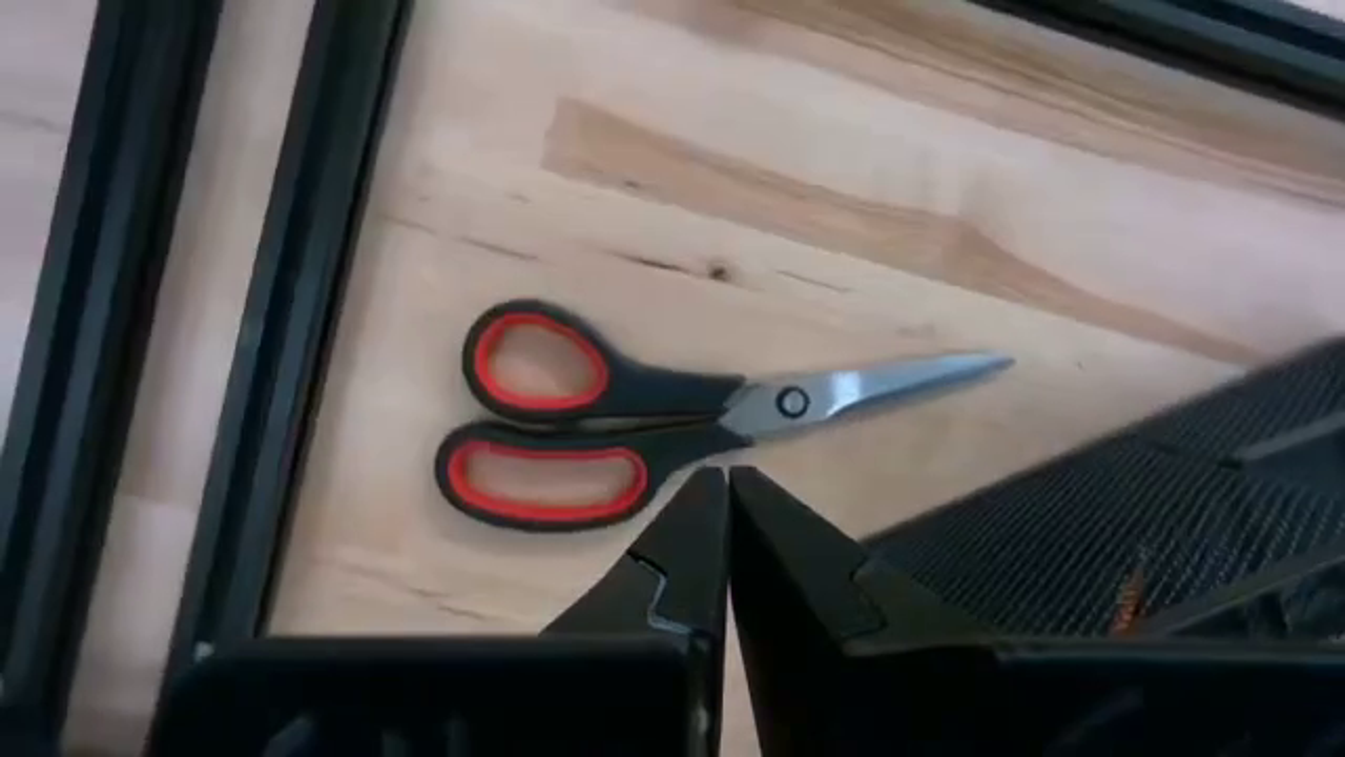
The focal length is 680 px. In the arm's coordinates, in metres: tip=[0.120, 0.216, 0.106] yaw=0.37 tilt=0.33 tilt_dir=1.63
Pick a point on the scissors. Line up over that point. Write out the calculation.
Scissors: pixel (711, 413)
Going straight down, the gripper lands at: (673, 433)
Offset right in the image ≈ 0.012 m
Offset up in the image ≈ 0.006 m
Image right, in the arm's axes = (cos(yaw), sin(yaw)) = (cos(0.37), sin(0.37)) = (0.932, 0.362)
Image up, in the arm's axes = (-sin(yaw), cos(yaw)) = (-0.362, 0.932)
Move = offset right × image right + offset up × image up = 0.012 × (0.932, 0.362) + 0.006 × (-0.362, 0.932) = (0.009, 0.010) m
Goal = tip + move = (0.120, 0.216) + (0.009, 0.010) = (0.129, 0.226) m
Length of the move = √(0.009² + 0.010²) = 0.013 m
Lined up already (within 0.02 m)? 0.013 < 0.02, so yes
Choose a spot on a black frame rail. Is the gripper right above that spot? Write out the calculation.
Black frame rail: pixel (259, 512)
Going straight down, the gripper lands at: (673, 433)
Offset right in the image ≈ -0.126 m
Offset up in the image ≈ -0.021 m
Image right, in the arm's axes = (cos(yaw), sin(yaw)) = (cos(0.37), sin(0.37)) = (0.932, 0.362)
Image up, in the arm's axes = (-sin(yaw), cos(yaw)) = (-0.362, 0.932)
Move = offset right × image right + offset up × image up = -0.126 × (0.932, 0.362) + (-0.021) × (-0.362, 0.932) = (-0.110, -0.065) m
Goal = tip + move = (0.120, 0.216) + (-0.110, -0.065) = (0.010, 0.151) m
Length of the move = √((-0.110)² + (-0.065)²) = 0.128 m
Lined up (within 0.02 m)? 0.128 ≥ 0.02, so no
